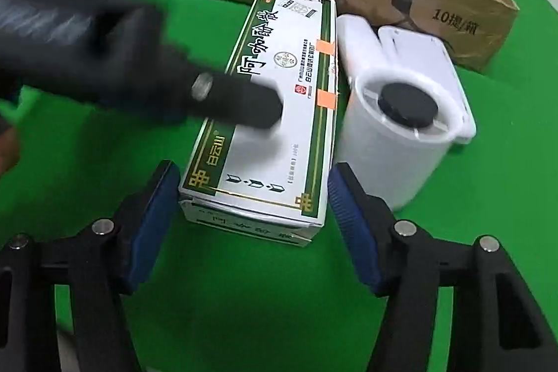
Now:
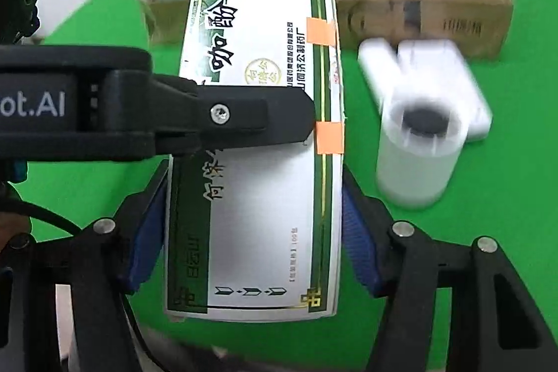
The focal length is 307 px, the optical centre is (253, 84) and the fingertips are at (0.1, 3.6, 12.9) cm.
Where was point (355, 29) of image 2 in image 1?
out of view
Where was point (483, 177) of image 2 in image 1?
[459, 185]
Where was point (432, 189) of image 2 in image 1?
[406, 187]
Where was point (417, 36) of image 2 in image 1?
[402, 24]
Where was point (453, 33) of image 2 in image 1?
[444, 27]
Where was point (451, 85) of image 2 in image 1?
[437, 79]
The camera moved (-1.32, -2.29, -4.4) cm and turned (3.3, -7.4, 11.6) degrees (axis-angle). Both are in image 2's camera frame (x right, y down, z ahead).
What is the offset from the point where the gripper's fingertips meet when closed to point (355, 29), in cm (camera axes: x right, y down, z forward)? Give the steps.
Match in image 1: out of view, so can't triangulate
Estimated depth ≈ 28.0 cm
Right of the camera ≈ 9.8 cm
Down from the camera ≈ -5.3 cm
From the fingertips = (right, down, depth) - fingertips = (9.8, -5.3, 28.0) - (0.1, 3.6, 12.9) = (9.7, -8.9, 15.1) cm
Between the fingers? no
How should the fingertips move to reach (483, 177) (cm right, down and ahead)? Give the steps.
Match in image 1: (459, 185)
Lens distortion: too large to triangulate
Estimated depth ≈ 18.0 cm
Right of the camera ≈ 17.8 cm
Down from the camera ≈ 7.2 cm
From the fingertips = (right, down, depth) - fingertips = (17.8, 7.2, 18.0) - (0.1, 3.6, 12.9) = (17.7, 3.6, 5.1) cm
Between the fingers? no
